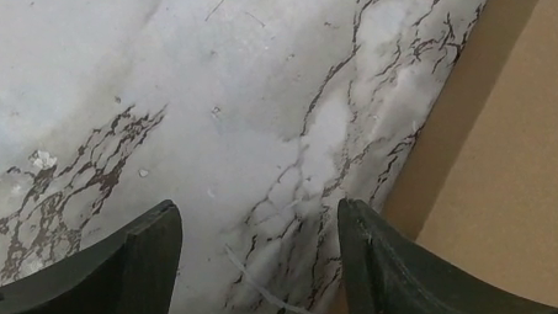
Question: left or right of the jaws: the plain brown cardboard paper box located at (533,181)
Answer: right

